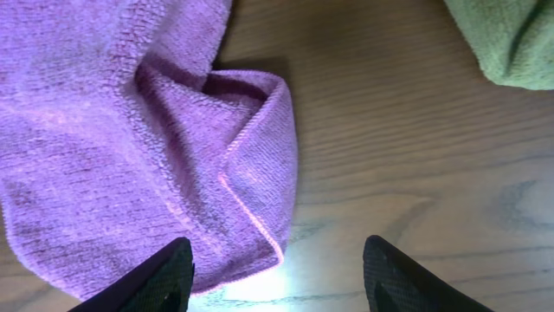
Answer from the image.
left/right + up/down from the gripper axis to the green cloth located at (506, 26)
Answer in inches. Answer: right 5.5 inches / up 2.8 inches
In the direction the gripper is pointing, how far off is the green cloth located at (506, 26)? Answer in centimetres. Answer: 11.6 centimetres
